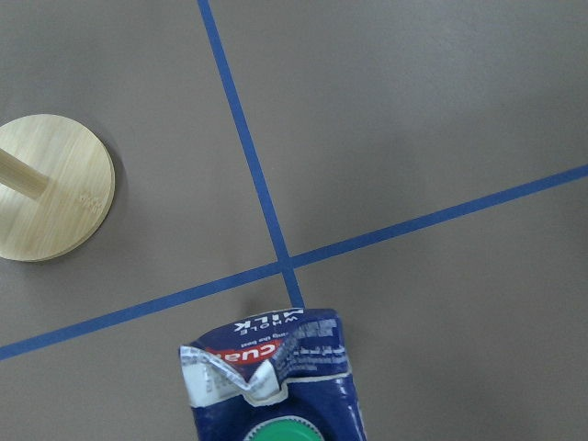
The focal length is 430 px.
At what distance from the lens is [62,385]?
33.8 centimetres

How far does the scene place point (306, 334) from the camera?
0.516 feet

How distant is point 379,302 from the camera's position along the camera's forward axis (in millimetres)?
356

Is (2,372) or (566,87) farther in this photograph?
(566,87)

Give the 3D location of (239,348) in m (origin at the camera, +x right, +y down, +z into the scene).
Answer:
(-0.025, 0.057, 0.195)

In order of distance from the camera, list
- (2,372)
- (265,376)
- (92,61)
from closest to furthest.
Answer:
(265,376), (2,372), (92,61)

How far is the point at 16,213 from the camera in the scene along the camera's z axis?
13.97 inches

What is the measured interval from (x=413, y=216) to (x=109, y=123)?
0.934 ft

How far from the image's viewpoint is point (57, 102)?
0.391 meters

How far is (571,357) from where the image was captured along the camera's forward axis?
348mm

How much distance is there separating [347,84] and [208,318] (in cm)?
24.6

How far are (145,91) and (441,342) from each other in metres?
0.341

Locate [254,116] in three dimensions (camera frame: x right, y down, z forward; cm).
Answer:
(-3.7, -9.8, 39.1)

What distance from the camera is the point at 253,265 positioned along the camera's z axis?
1.184ft

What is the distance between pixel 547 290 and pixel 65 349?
400 mm

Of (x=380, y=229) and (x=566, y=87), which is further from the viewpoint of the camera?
(x=566, y=87)

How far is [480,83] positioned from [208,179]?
27.0 centimetres

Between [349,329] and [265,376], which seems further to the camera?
[349,329]

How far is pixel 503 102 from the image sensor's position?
0.398 meters

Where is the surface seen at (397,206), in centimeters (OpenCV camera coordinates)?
(9.0, -1.5, 37.4)

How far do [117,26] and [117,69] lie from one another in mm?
47

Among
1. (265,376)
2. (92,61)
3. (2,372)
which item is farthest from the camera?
(92,61)

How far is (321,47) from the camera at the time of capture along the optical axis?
0.408m
